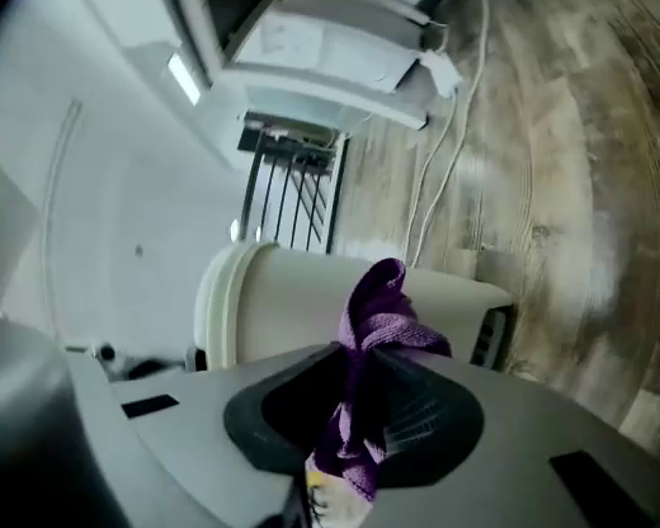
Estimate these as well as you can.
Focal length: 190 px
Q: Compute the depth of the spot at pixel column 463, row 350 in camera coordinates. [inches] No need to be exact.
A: 7
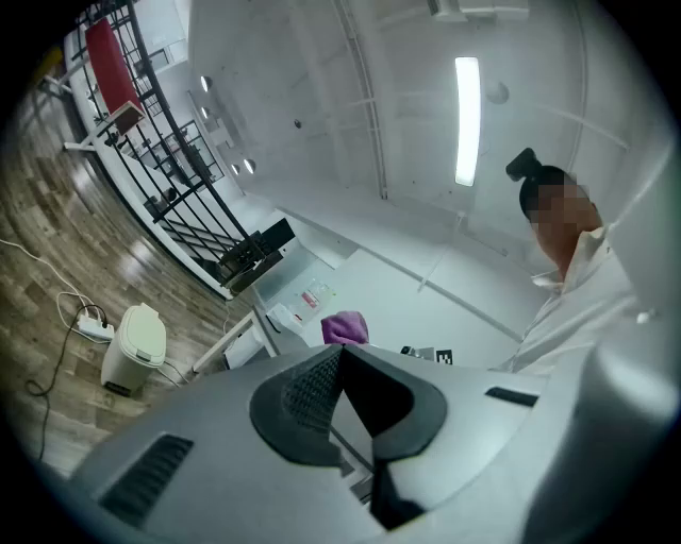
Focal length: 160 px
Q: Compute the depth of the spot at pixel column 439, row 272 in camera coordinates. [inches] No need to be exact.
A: 68
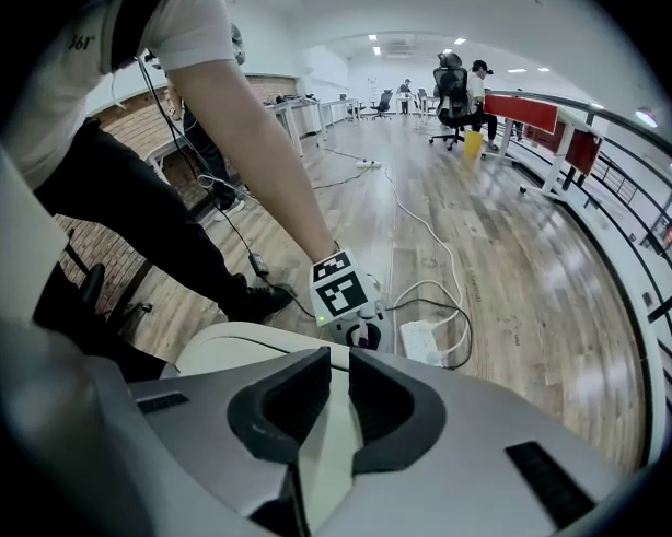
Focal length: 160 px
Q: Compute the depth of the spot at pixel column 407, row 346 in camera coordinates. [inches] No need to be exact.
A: 17
